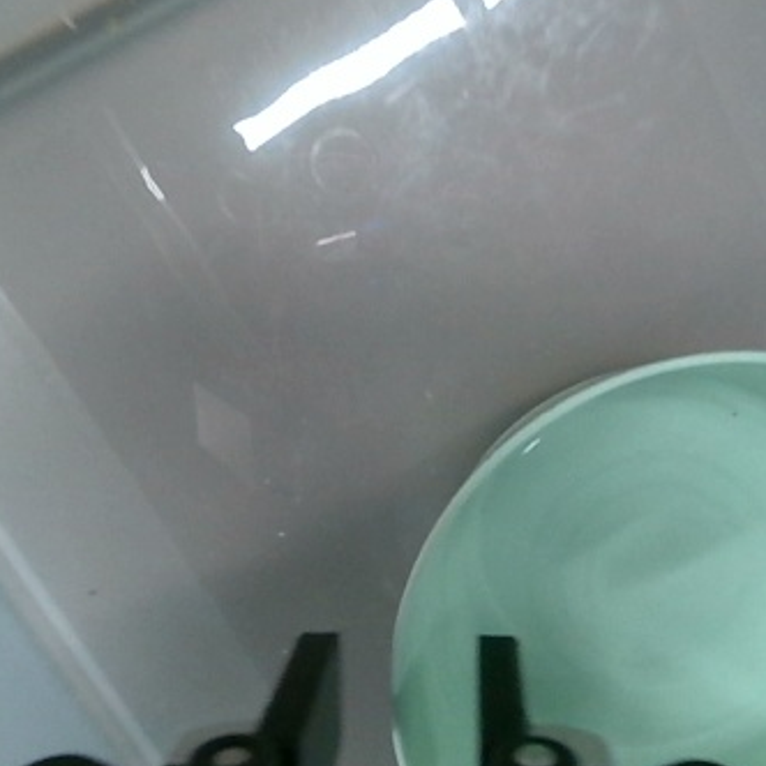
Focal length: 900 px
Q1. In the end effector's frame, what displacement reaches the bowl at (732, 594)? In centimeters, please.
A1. right: 7.2 cm, up: 0.2 cm and forward: 4.1 cm

